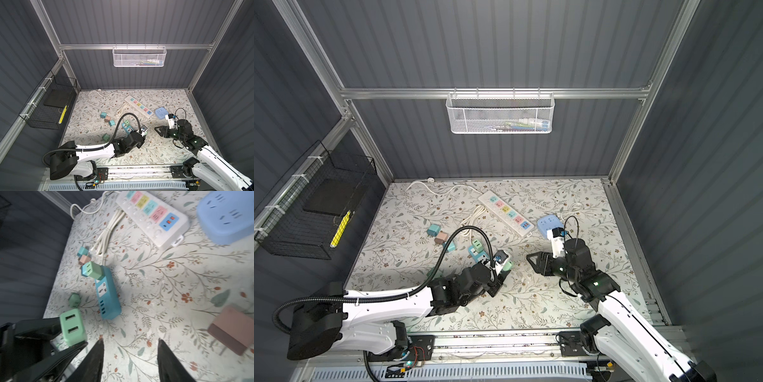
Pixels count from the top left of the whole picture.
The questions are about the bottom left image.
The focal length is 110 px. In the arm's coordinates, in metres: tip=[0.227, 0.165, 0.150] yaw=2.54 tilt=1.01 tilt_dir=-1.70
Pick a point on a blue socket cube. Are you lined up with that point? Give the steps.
Blue socket cube: pixel (241, 215)
Where the gripper would land, going straight down: (173, 337)
Error right in the picture ≈ 0.135 m
Error up in the picture ≈ 0.159 m
Picture right, in the arm's axes = (cos(yaw), sin(yaw)) = (cos(2.54), sin(2.54)) = (-0.824, 0.566)
Picture up, in the arm's axes = (-sin(yaw), cos(yaw)) = (-0.566, -0.824)
Move = error right * picture right + error up * picture up = 0.135 * (-0.824, 0.566) + 0.159 * (-0.566, -0.824) = (-0.201, -0.055) m
Target = tip + move = (0.227, 0.165) + (-0.201, -0.055) = (0.026, 0.110) m
Length of the move = sqrt((-0.201)^2 + (-0.055)^2) = 0.208 m
Lined up (within 0.02 m)? 0.208 >= 0.02, so no
